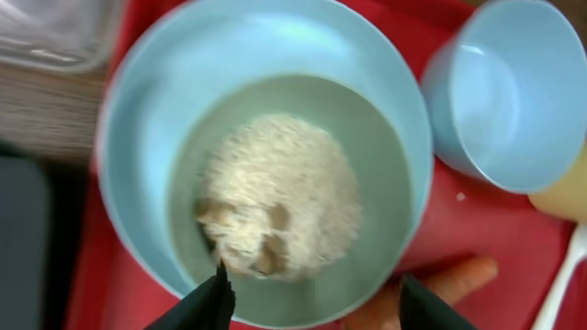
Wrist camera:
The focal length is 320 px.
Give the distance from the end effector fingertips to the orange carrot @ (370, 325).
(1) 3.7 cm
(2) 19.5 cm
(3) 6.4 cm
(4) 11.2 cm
(4) 11.2 cm
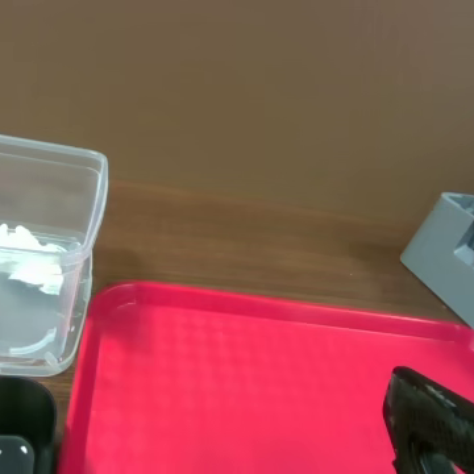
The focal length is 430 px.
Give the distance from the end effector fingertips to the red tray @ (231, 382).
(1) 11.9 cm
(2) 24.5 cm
(2) 24.5 cm
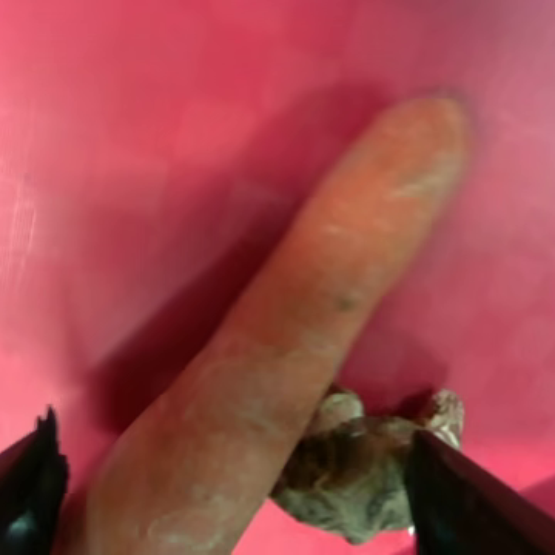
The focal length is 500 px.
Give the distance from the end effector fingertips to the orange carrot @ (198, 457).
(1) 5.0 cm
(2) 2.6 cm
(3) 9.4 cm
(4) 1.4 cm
(4) 1.4 cm
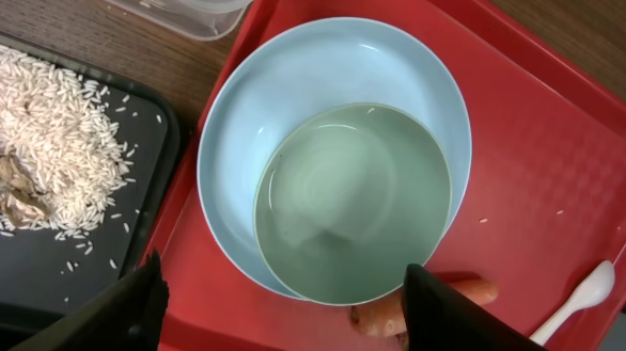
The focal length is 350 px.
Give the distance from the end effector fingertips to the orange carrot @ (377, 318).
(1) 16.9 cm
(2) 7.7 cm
(1) 16.9 cm
